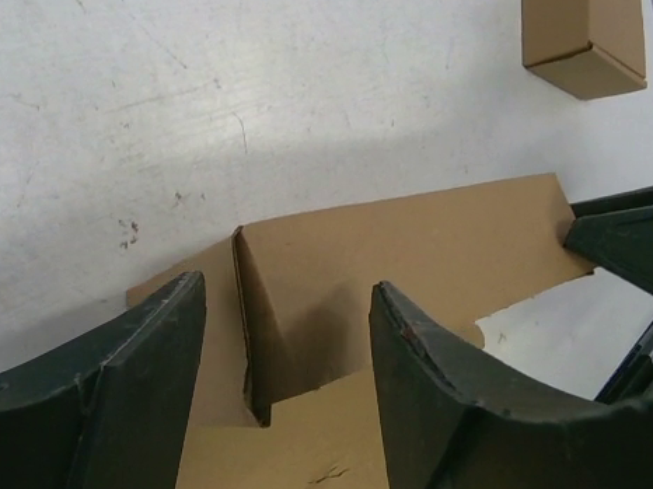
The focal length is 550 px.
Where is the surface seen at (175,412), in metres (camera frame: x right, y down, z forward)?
(-0.033, 0.036, 0.119)

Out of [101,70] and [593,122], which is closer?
[101,70]

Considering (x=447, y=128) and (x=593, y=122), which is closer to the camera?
(x=447, y=128)

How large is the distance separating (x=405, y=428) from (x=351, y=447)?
8.01 inches

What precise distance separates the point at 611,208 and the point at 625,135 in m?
0.300

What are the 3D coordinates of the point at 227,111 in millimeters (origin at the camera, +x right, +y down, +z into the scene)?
(-46, -61, 251)

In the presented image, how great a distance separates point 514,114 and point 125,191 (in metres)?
0.298

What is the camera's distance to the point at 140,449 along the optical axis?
9.5 cm

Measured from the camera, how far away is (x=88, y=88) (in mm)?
211

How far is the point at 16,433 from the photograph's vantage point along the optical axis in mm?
54

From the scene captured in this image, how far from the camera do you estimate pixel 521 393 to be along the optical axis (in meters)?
0.077

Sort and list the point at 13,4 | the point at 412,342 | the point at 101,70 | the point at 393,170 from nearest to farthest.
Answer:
the point at 412,342
the point at 13,4
the point at 101,70
the point at 393,170

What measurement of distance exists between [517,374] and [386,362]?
0.035 metres

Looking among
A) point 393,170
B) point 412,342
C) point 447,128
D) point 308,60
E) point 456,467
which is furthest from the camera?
point 447,128

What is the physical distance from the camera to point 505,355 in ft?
1.244

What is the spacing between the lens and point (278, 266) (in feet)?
0.498

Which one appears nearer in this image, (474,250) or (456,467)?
(456,467)

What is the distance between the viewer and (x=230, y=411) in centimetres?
15.8

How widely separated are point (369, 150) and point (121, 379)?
0.793 ft

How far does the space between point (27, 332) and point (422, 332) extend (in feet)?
0.508

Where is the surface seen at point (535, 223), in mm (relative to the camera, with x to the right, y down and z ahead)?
(88, -9, 234)

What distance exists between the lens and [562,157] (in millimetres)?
447

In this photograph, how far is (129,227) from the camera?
0.219 m
